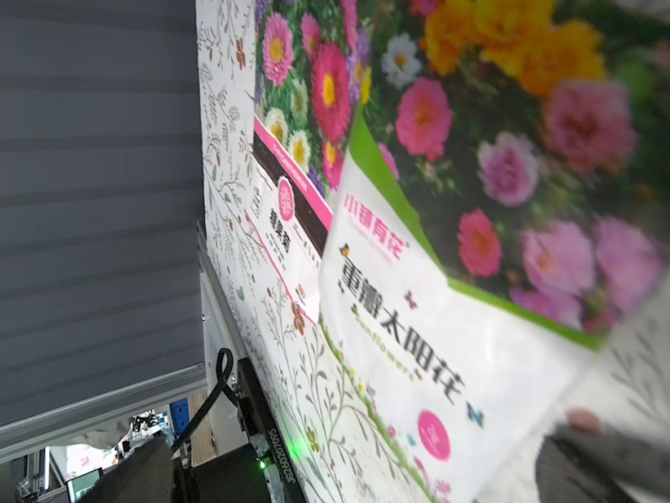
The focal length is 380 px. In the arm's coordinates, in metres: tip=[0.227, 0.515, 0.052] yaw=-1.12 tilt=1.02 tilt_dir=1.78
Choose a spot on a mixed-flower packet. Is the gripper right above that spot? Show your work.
Mixed-flower packet: at (563, 119)
Going straight down, the gripper lands at: (466, 408)
Offset right in the image ≈ 0.020 m
Offset up in the image ≈ 0.077 m
Image right, in the arm's axes = (cos(yaw), sin(yaw)) = (cos(-1.12), sin(-1.12)) = (0.436, -0.900)
Image up, in the arm's axes = (-sin(yaw), cos(yaw)) = (0.900, 0.436)
Move = offset right × image right + offset up × image up = 0.020 × (0.436, -0.900) + 0.077 × (0.900, 0.436) = (0.078, 0.016) m
Goal = tip + move = (0.227, 0.515) + (0.078, 0.016) = (0.305, 0.531) m
Length of the move = √(0.078² + 0.016²) = 0.080 m
Lined up (within 0.02 m)? 0.080 ≥ 0.02, so no
